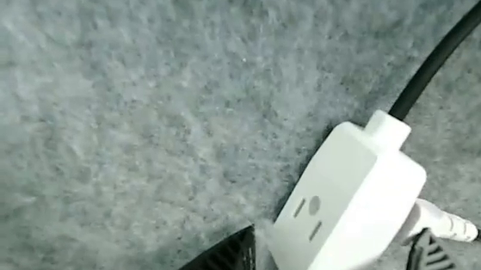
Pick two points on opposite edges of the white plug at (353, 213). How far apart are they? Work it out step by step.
True size: about 3.1 cm
Endpoints: (299, 180), (393, 237)
Size in pixels = sqrt((393 - 299)^2 + (237 - 180)^2) = 110 px
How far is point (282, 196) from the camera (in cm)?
12.1
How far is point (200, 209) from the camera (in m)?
0.120
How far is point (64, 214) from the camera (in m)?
0.117
